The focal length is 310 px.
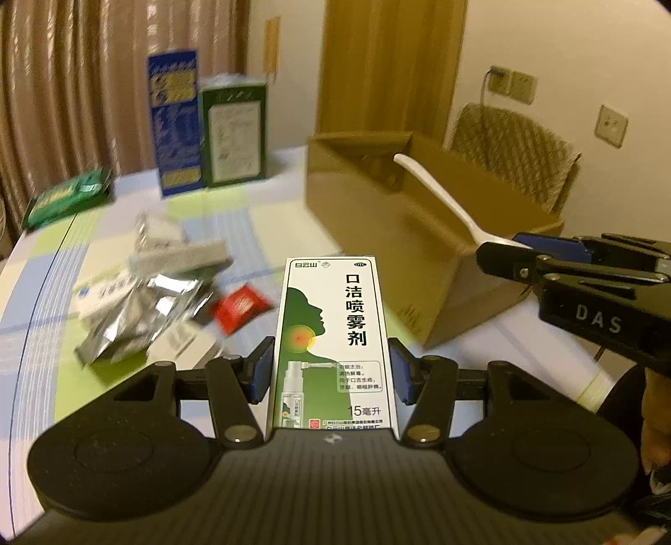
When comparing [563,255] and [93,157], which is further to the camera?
[93,157]

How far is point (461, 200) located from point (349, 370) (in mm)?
427

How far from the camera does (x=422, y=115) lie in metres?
0.909

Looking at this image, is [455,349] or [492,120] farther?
[492,120]

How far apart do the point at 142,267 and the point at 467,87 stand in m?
1.041

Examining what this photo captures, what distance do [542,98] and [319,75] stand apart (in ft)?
2.033

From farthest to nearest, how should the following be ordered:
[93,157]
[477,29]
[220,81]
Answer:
[93,157], [477,29], [220,81]

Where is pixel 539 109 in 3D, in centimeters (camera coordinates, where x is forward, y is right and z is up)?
(65.0, 57.9, 44.4)

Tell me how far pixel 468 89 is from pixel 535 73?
262mm

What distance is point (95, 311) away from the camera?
0.916 ft

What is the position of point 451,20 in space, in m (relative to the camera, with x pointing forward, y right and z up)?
(0.711, 0.377, 0.788)

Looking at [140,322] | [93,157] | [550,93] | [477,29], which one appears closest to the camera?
[140,322]

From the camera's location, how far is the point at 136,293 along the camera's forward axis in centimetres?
28.1

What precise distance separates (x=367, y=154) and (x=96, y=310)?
47.4cm

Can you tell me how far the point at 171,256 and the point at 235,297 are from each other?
0.089 metres

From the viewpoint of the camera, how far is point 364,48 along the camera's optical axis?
0.679 m

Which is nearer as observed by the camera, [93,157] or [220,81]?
[220,81]

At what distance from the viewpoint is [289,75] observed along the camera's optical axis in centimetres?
84.3

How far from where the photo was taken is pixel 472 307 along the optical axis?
0.984 ft

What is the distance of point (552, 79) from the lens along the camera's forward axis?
0.576 metres

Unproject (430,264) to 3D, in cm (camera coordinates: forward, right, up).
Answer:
(27.1, 8.7, 0.3)

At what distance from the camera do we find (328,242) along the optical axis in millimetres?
461

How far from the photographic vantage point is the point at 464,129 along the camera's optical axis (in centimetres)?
84.6
